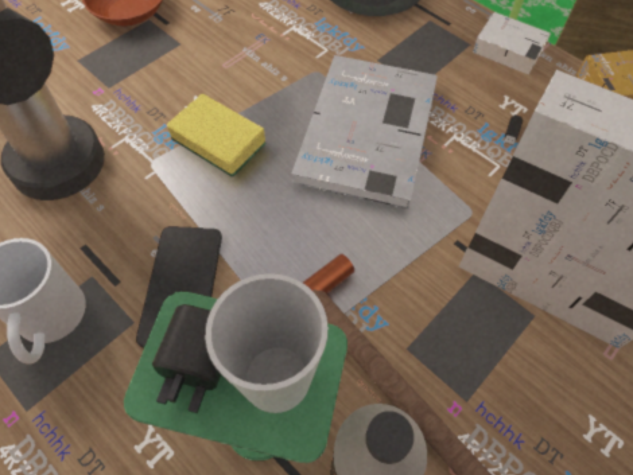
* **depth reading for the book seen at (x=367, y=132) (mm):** 711
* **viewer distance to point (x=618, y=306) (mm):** 537
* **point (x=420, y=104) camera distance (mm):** 736
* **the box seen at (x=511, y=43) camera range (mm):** 786
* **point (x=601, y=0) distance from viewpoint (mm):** 1423
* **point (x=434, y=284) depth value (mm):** 629
